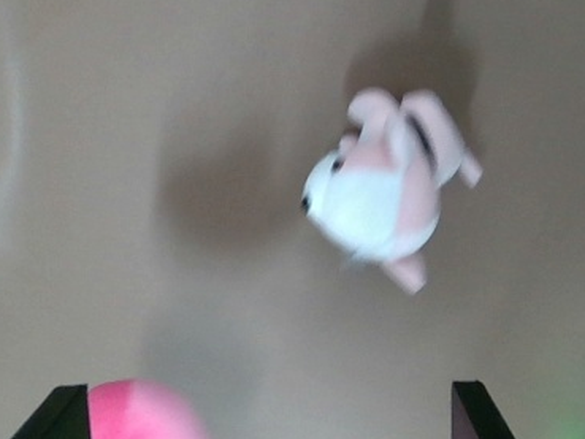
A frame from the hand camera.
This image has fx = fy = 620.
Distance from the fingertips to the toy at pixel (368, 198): 13 inches.
